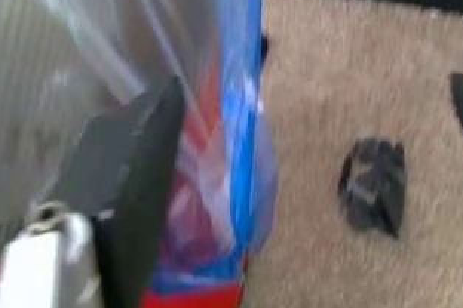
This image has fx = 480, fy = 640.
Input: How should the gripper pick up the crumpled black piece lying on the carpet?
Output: Pinch it gently from above
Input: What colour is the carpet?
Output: Beige or light brown
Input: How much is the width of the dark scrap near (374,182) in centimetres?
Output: I'd put it at 5.1cm.
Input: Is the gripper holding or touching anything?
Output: It's hard to tell, but it is at least very close to the clear plastic bag.
